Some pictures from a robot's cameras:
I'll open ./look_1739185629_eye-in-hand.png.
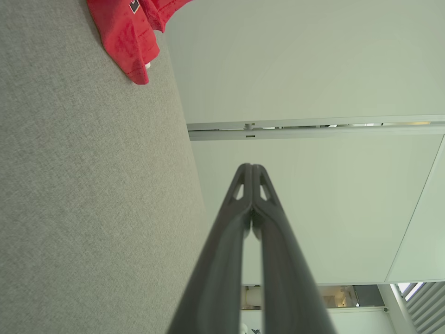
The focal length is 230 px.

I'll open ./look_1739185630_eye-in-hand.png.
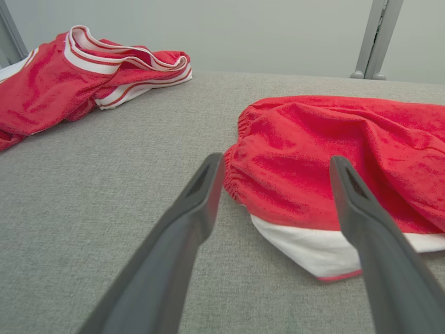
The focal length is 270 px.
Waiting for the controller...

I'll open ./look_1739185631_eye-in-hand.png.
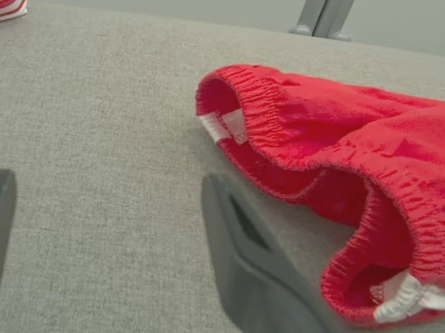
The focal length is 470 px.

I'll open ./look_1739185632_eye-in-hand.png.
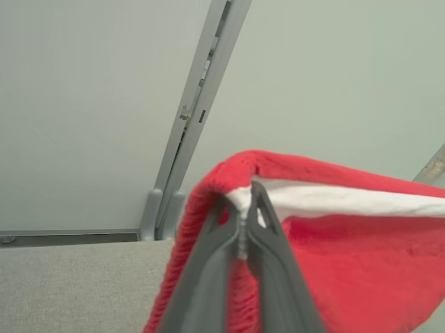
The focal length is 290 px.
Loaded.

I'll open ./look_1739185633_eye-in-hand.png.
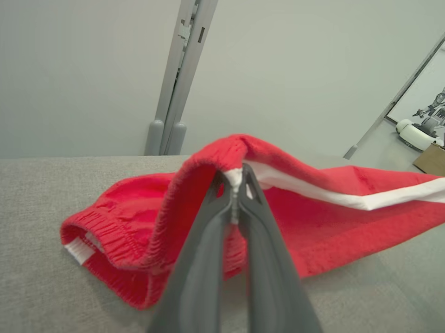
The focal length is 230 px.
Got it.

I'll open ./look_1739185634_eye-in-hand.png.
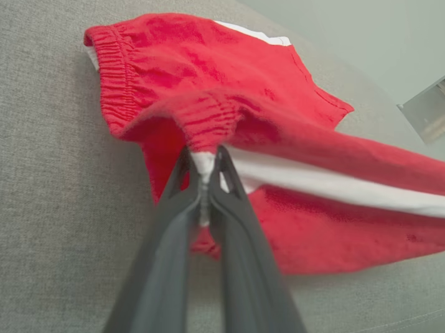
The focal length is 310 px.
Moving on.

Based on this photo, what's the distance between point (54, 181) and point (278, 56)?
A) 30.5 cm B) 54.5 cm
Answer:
A) 30.5 cm
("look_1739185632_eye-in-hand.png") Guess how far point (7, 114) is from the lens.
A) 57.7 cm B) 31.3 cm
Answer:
A) 57.7 cm
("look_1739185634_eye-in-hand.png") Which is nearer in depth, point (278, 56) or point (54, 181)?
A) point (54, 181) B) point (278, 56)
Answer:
A) point (54, 181)
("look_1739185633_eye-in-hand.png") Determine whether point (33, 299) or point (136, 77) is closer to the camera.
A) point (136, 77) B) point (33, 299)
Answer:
B) point (33, 299)
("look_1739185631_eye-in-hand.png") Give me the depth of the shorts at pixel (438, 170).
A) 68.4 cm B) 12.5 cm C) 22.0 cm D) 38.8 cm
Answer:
C) 22.0 cm
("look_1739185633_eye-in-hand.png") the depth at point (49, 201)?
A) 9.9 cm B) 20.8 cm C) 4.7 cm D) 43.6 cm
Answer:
B) 20.8 cm
